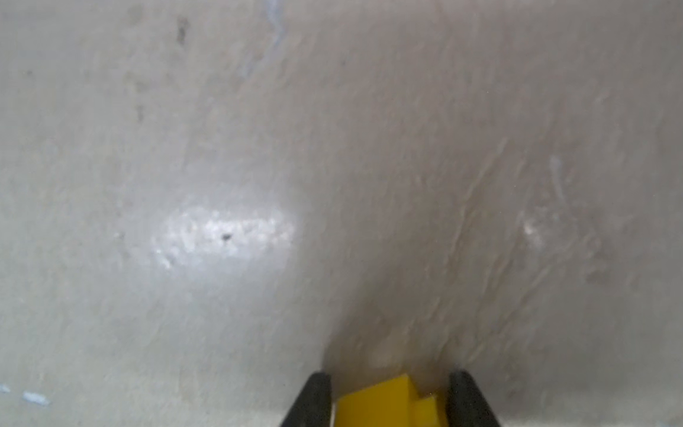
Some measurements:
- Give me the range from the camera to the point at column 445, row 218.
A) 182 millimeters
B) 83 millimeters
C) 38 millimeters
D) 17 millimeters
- B
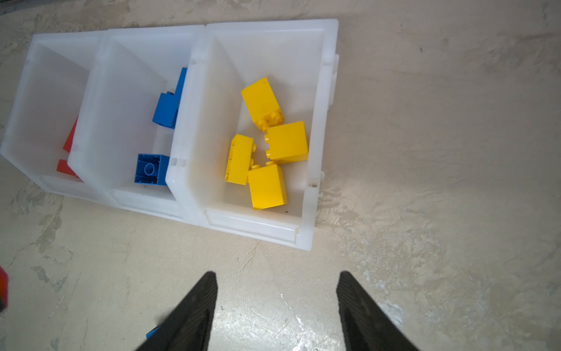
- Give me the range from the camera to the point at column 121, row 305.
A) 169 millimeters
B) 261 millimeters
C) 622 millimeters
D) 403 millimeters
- B
